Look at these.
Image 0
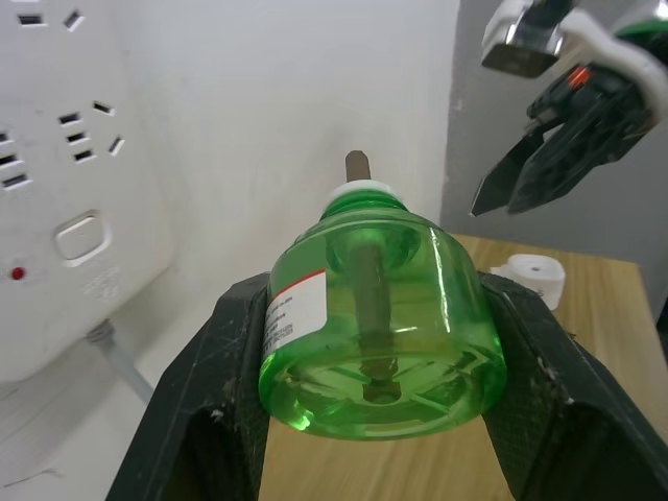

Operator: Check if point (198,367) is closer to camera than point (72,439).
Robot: yes
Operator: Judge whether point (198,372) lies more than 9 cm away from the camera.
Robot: no
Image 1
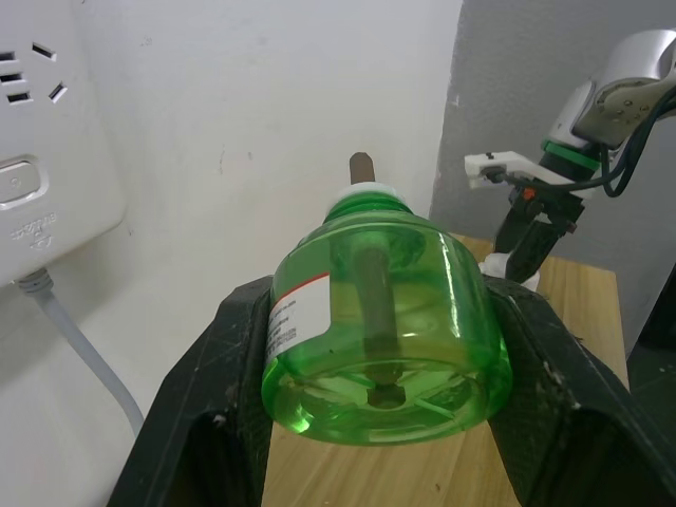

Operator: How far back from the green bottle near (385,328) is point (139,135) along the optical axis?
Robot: by 15.8 cm
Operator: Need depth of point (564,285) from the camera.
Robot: 51.0 cm, roughly.
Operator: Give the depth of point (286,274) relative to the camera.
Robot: It's roughly 7.7 cm from the lens.
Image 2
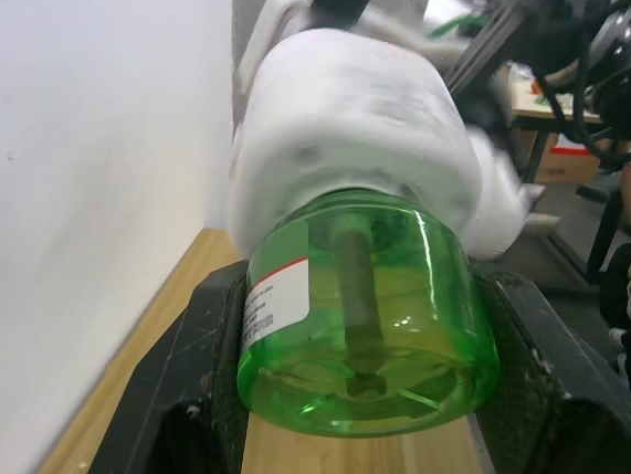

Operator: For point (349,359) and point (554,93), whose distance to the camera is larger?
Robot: Point (554,93) is further.
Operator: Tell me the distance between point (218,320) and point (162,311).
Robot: Just about 40.3 cm.
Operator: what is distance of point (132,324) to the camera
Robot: 39.6 cm from the camera.
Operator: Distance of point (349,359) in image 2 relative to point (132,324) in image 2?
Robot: It comes to 38.2 cm.
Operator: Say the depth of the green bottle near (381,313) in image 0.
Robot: Approximately 6.4 cm.
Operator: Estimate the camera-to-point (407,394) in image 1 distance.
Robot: Looks like 7.1 cm.
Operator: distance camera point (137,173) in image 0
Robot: Depth: 17.5 cm.
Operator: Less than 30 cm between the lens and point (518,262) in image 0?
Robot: no
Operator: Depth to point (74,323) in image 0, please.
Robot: That's 15.5 cm.
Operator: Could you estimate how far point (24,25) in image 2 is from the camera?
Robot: Maybe 24.1 cm.
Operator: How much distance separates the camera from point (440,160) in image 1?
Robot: Roughly 74.0 cm from the viewpoint.
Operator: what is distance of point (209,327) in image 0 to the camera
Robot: Maybe 7.0 cm.
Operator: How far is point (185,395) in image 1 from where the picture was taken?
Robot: Depth: 6.0 cm.
